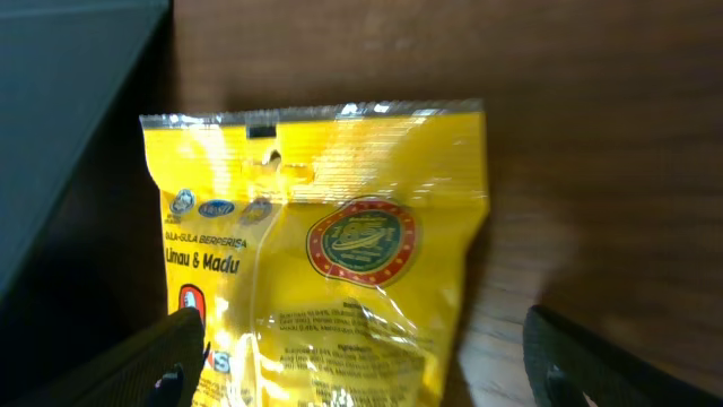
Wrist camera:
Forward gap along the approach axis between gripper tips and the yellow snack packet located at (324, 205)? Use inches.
Roughly 0.8 inches.
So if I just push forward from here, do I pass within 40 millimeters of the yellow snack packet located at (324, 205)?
Yes.
